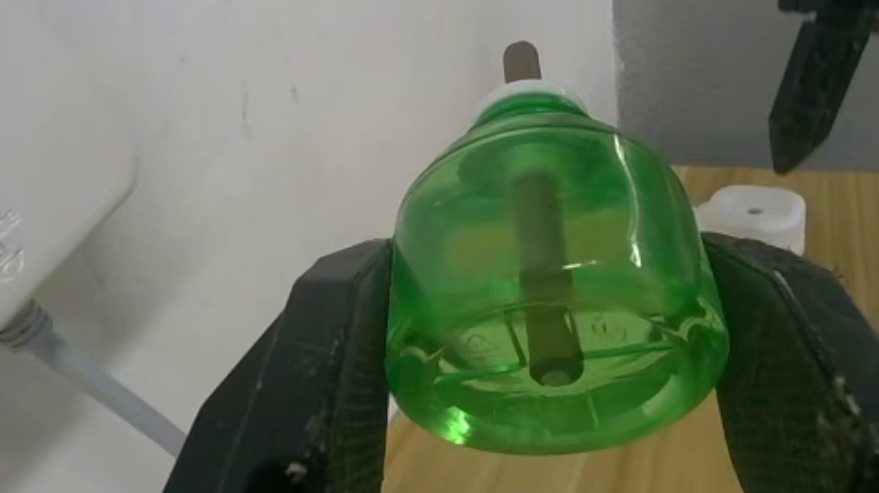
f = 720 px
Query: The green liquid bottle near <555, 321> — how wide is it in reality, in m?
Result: 0.038 m.
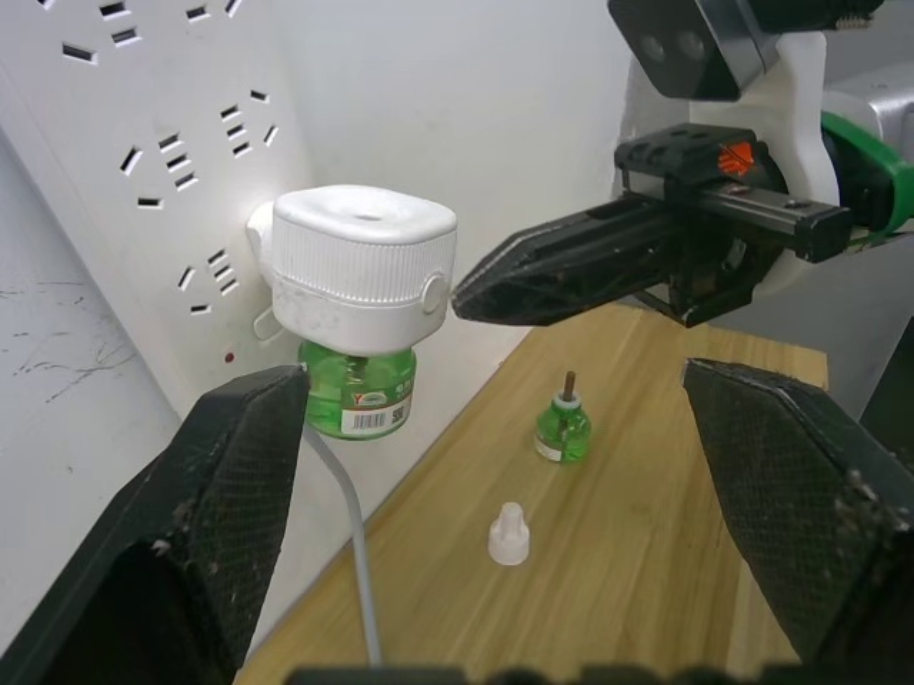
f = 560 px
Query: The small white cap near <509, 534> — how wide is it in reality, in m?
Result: 0.025 m.
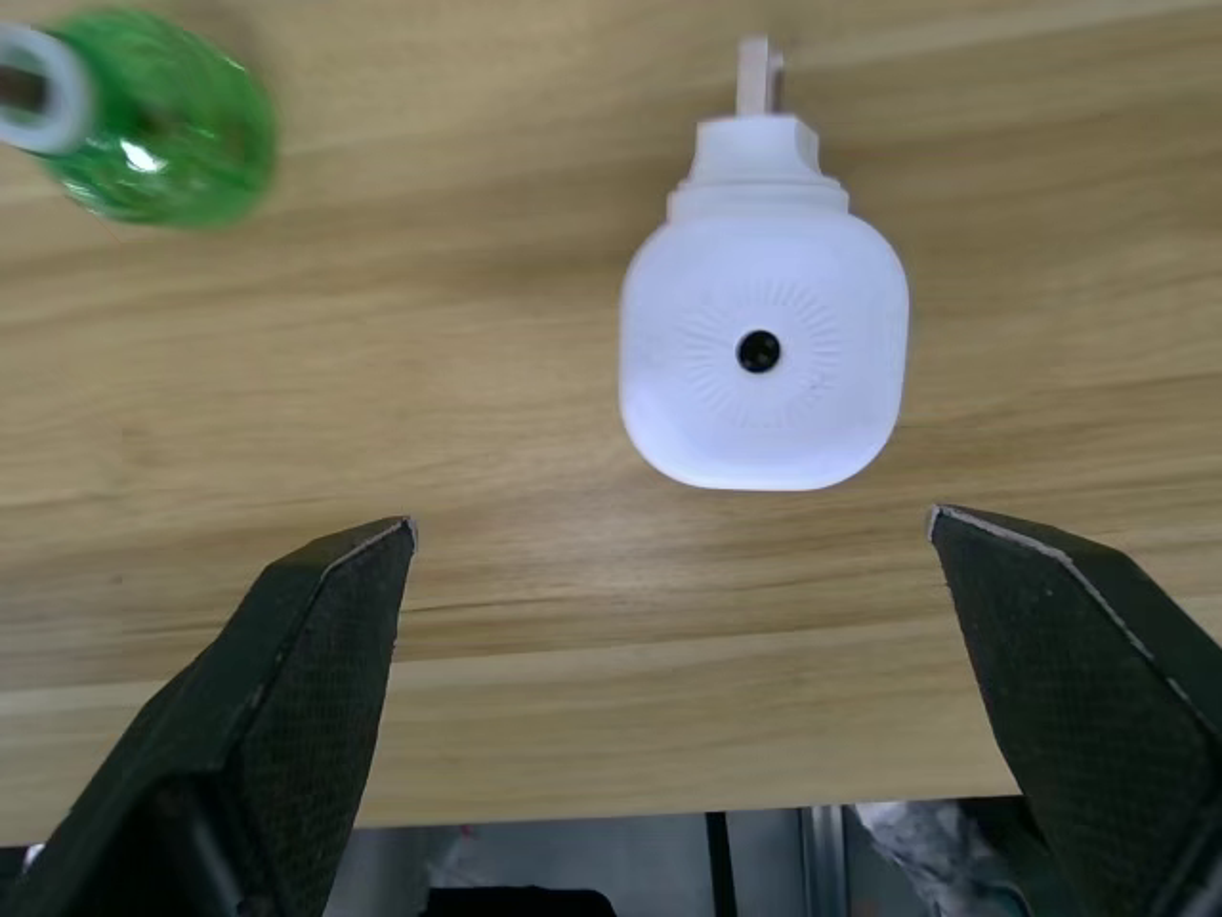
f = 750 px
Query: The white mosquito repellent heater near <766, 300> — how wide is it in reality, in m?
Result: 0.044 m.
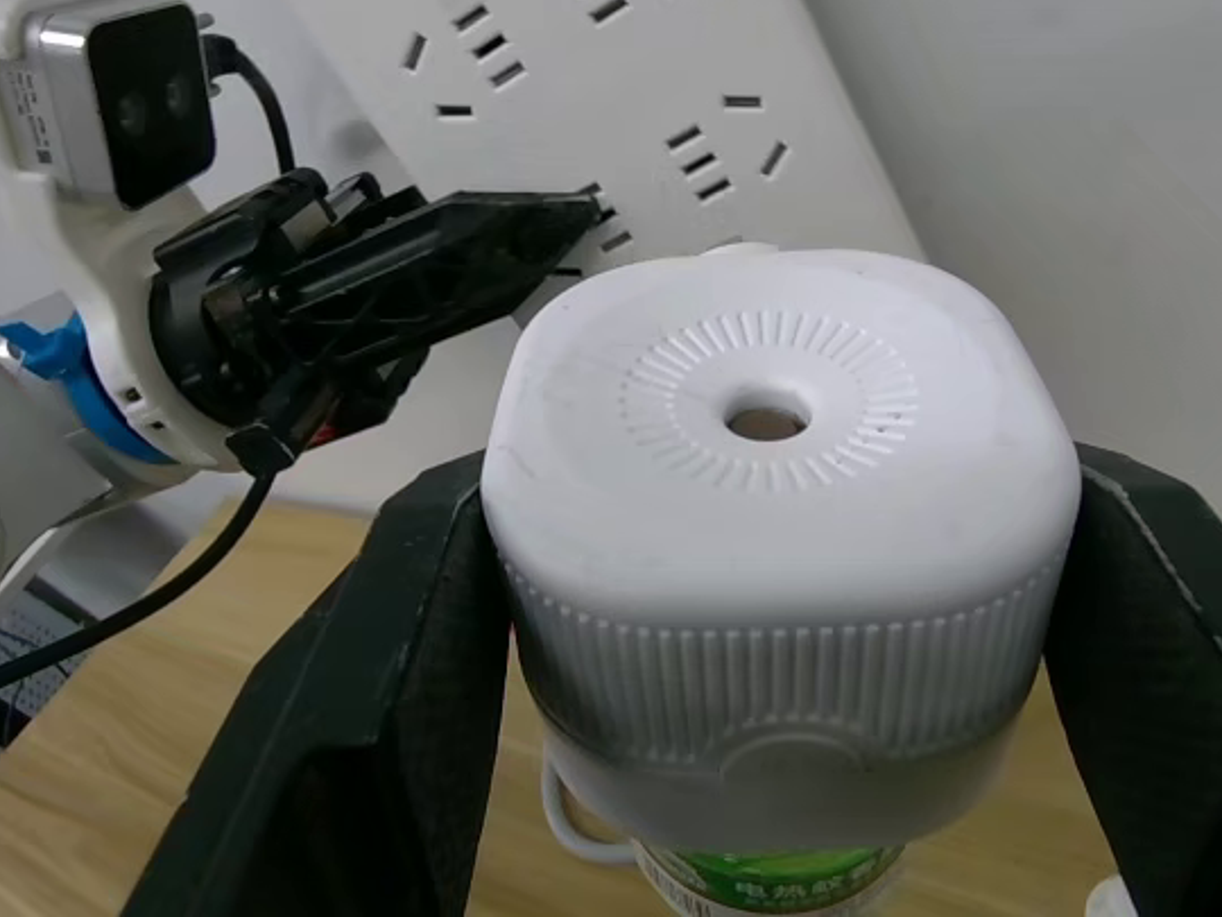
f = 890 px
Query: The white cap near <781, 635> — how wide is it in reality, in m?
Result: 0.048 m.
